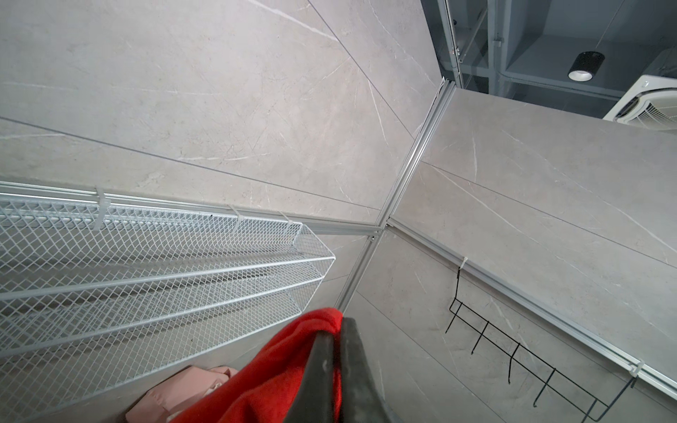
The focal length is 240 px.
Estimate how far from the lens the spot at (452,143) is.
A. 771 mm
B. 373 mm
Answer:
A
Give me the depth of the spot at (346,388).
A. 105 mm
B. 165 mm
C. 67 mm
Answer:
C
Please report the distance between the lens and the spot at (104,60).
A. 397 mm
B. 1355 mm
C. 733 mm
D. 215 mm
Answer:
D
Between the spot at (555,393) and the spot at (104,60), how far is it?
A. 1980 mm
B. 985 mm
C. 8002 mm
D. 3980 mm
Answer:
B
If I drew a straight line from the spot at (452,143) to the spot at (282,226), how long would it be?
A. 618 mm
B. 295 mm
C. 1296 mm
D. 2714 mm
Answer:
A
